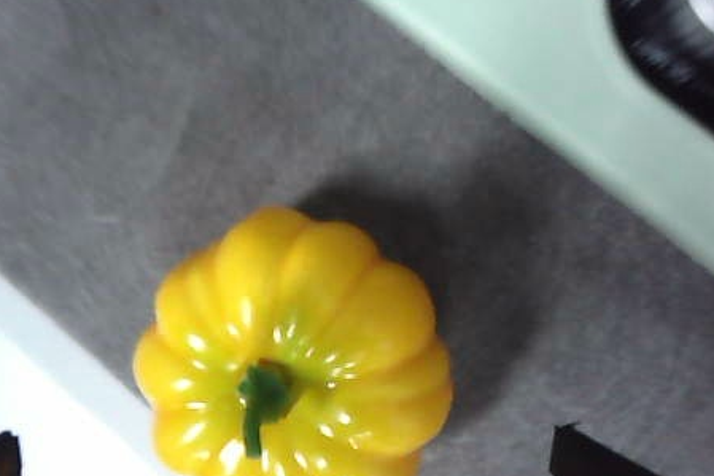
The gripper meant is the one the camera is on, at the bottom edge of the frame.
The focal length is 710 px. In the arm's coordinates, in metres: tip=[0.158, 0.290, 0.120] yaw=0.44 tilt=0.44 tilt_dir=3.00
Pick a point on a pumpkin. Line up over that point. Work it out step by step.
Pumpkin: at (291, 370)
Going straight down, the gripper lands at: (359, 386)
Offset right in the image ≈ -0.017 m
Offset up in the image ≈ 0.002 m
Image right, in the arm's axes = (cos(yaw), sin(yaw)) = (cos(0.44), sin(0.44)) = (0.905, 0.426)
Image up, in the arm's axes = (-sin(yaw), cos(yaw)) = (-0.426, 0.905)
Move = offset right * image right + offset up * image up = -0.017 * (0.905, 0.426) + 0.002 * (-0.426, 0.905) = (-0.016, -0.005) m
Goal = tip + move = (0.158, 0.290) + (-0.016, -0.005) = (0.142, 0.285) m
Length of the move = sqrt((-0.016)^2 + (-0.005)^2) = 0.017 m
Already lined up (within 0.02 m)? 0.017 < 0.02, so yes
